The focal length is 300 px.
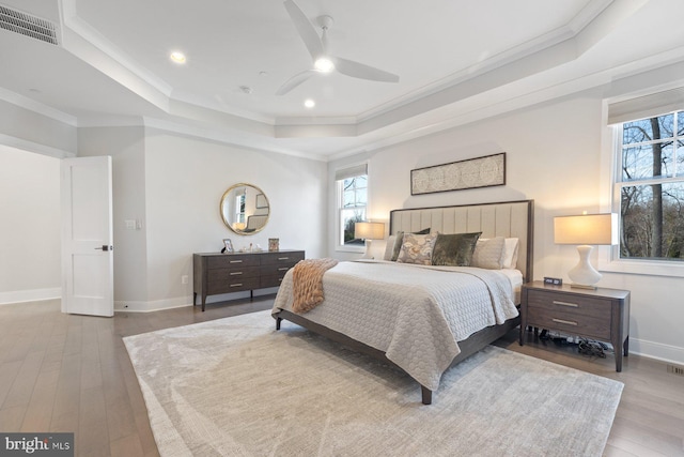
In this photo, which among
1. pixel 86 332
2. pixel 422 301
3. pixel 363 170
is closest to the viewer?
pixel 422 301

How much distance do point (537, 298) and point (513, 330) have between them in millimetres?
742

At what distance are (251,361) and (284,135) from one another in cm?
359

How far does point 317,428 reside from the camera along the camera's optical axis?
1.71 meters

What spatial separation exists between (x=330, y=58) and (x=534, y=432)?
285 centimetres

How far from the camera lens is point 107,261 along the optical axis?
3971 millimetres

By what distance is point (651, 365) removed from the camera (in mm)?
2539

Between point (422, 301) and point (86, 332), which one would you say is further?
point (86, 332)

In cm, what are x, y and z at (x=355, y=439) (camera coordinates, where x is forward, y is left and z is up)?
(162, -7, -114)

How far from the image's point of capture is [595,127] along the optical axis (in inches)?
118

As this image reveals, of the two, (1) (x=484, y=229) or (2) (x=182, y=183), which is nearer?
(1) (x=484, y=229)

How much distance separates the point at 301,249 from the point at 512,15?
179 inches

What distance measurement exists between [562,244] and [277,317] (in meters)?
3.14

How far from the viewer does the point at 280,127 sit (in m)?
4.97

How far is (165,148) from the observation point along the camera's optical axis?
14.3ft

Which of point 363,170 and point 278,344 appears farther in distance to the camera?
point 363,170

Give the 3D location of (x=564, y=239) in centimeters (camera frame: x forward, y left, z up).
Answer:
(284, -211, -10)

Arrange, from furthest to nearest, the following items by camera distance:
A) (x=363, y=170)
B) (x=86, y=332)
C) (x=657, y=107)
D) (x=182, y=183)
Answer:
1. (x=363, y=170)
2. (x=182, y=183)
3. (x=86, y=332)
4. (x=657, y=107)

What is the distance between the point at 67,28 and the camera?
2.51 m

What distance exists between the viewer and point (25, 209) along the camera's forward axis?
496cm

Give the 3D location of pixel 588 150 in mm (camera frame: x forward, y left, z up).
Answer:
(3047, -2505, 793)

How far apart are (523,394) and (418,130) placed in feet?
11.8

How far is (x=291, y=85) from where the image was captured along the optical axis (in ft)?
9.52
